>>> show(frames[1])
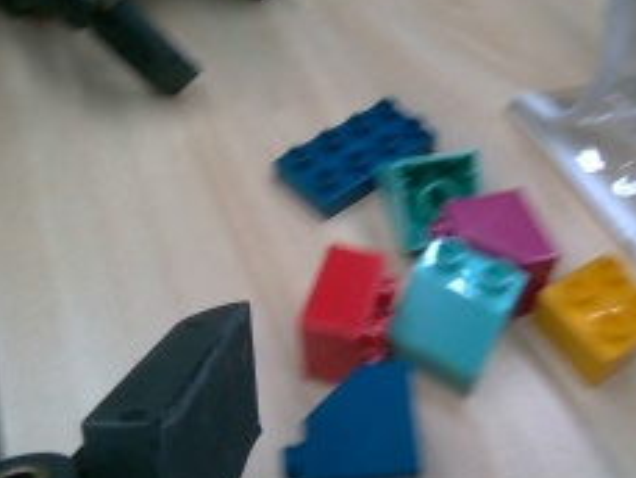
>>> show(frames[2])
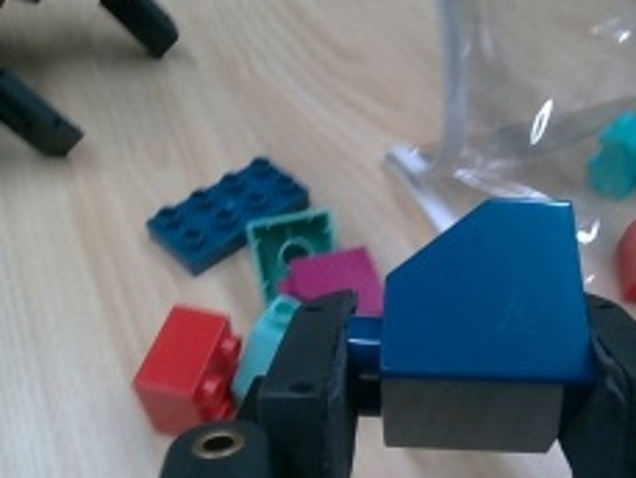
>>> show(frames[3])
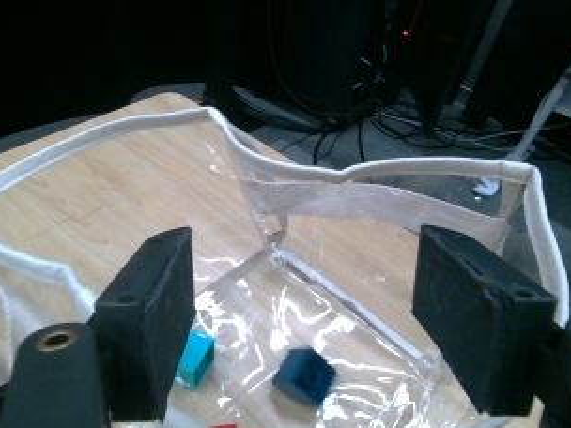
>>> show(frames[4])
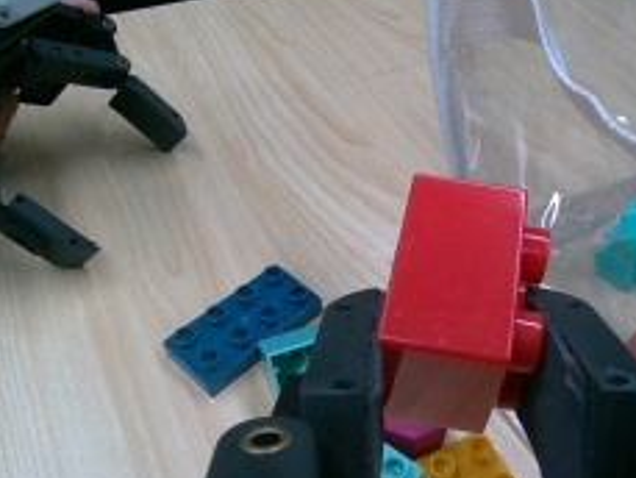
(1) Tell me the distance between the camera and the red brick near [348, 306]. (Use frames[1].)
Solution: Around 0.173 meters.
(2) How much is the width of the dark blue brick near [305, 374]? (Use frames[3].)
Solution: Around 0.038 meters.
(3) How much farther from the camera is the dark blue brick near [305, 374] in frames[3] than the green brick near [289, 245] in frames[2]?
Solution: 0.067 meters.
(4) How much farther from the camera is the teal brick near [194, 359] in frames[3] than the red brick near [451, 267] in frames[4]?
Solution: 0.198 meters.
